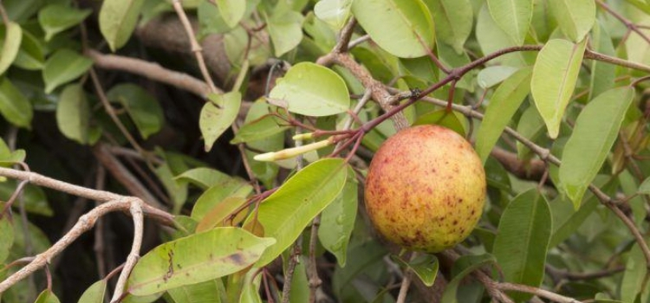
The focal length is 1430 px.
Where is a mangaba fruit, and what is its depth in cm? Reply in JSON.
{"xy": [425, 189], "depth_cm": 51.2}
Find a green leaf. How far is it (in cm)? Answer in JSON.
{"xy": [196, 259], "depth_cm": 50.5}
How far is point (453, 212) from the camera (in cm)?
51.6
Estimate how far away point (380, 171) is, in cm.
52.3
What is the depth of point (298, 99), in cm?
55.3
